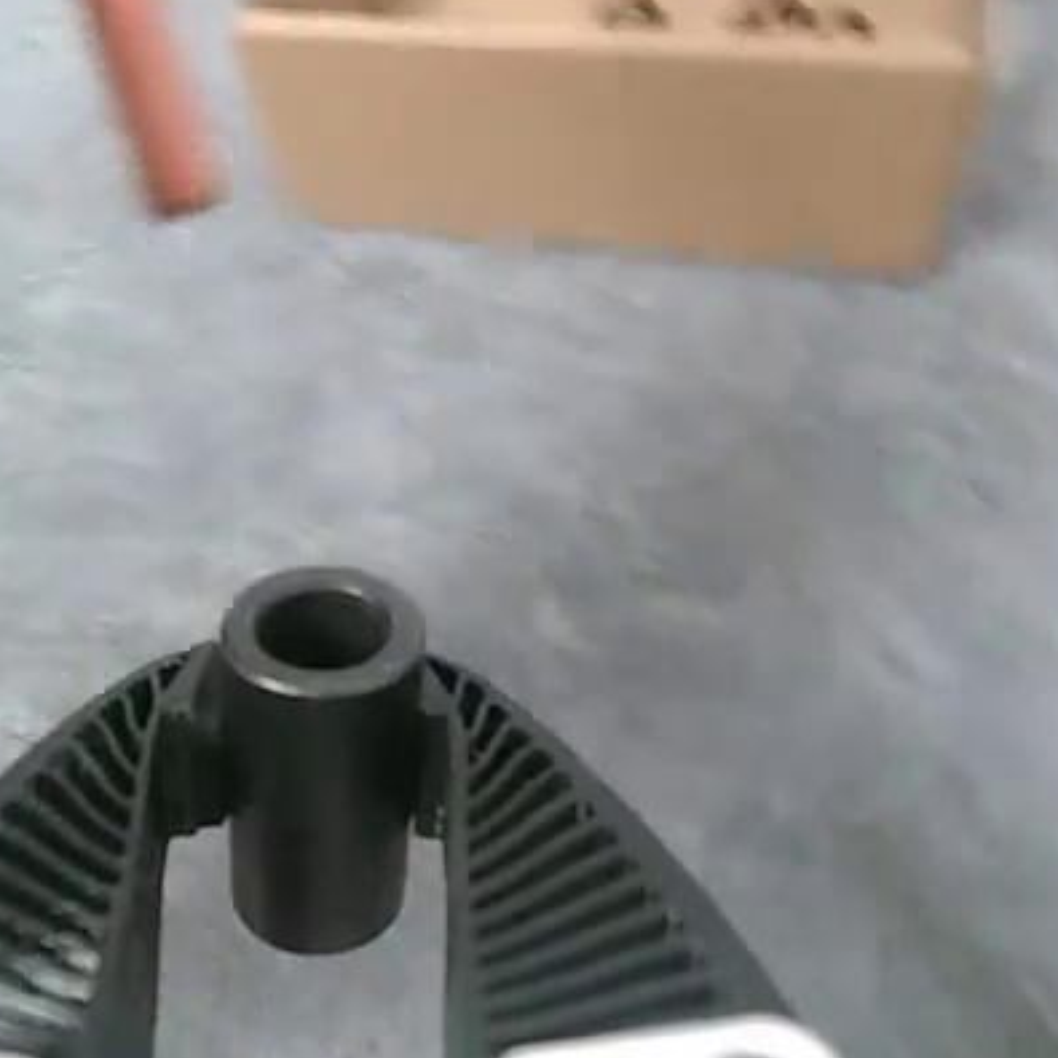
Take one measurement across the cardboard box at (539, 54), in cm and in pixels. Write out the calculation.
Real size ≈ 18.2 cm
Edges: (242, 54), (984, 54)
Size in the image = 984 − 242 = 742 px
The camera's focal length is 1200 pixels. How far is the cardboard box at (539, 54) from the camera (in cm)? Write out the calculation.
Distance = focal length × real size / size in the image = 1200 × 18.2 / 742 = 29.4 cm
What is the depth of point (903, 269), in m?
0.317
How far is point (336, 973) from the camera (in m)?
0.241
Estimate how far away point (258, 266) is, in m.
0.366
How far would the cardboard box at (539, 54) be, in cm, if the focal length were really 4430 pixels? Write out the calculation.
Distance = focal length × real size / size in the image = 4430 × 18.2 / 742 = 108.7 cm
